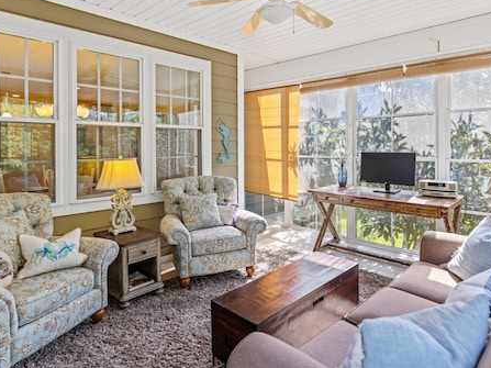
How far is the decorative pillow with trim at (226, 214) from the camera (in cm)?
357.8
